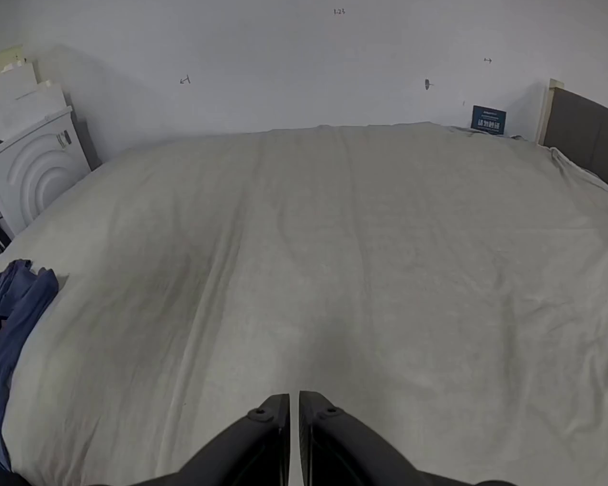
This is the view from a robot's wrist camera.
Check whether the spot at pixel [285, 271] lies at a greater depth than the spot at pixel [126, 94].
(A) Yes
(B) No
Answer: B
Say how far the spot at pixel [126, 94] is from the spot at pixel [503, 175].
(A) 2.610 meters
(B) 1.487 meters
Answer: B
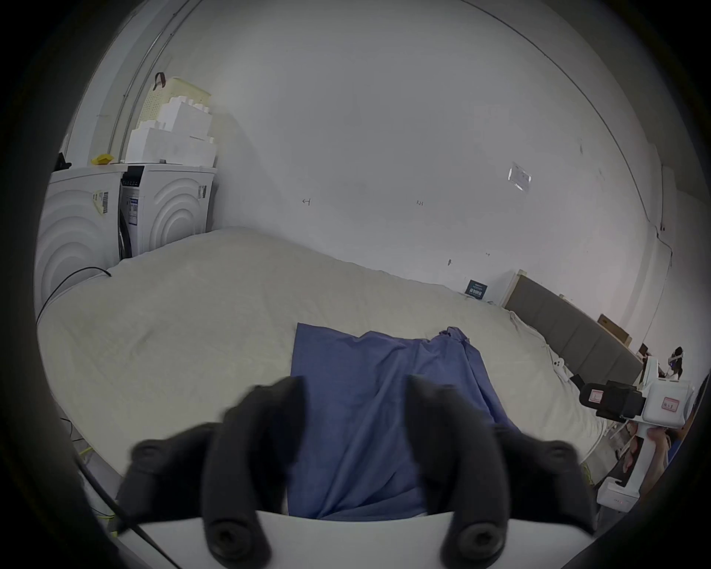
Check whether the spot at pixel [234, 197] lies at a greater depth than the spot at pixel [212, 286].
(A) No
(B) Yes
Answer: B
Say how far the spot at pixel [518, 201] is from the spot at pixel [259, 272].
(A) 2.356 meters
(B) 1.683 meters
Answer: B
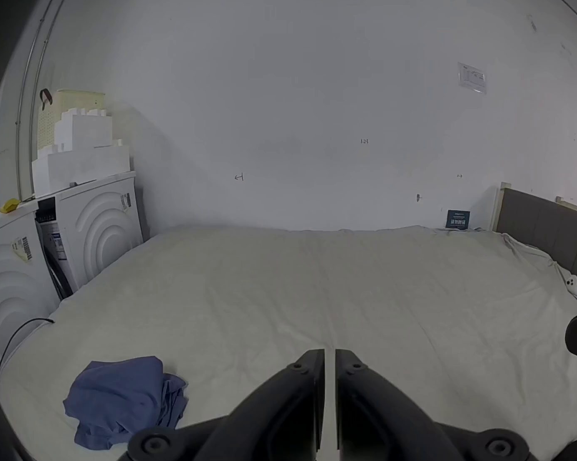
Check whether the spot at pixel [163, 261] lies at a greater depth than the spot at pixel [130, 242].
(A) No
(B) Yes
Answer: A
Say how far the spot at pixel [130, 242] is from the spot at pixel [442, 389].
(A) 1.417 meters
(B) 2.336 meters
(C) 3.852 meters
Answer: A
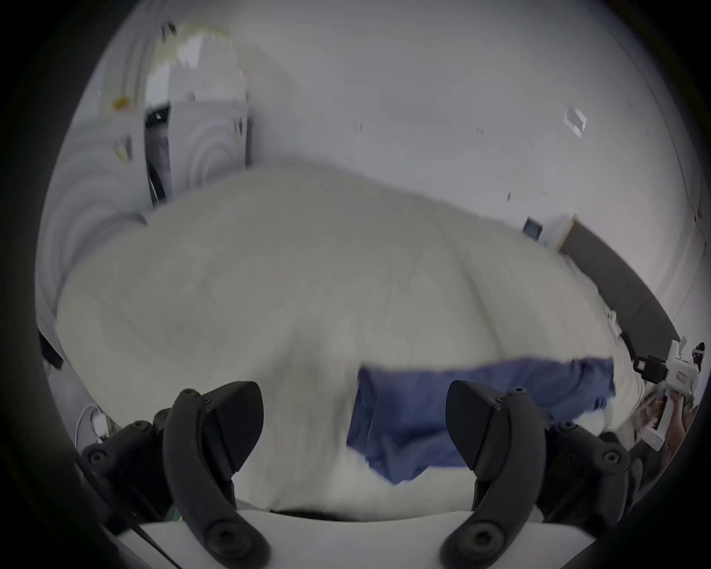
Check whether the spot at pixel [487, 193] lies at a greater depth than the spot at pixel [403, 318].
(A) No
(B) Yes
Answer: B
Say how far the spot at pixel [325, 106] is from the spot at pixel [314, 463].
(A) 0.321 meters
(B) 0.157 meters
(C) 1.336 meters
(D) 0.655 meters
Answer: C
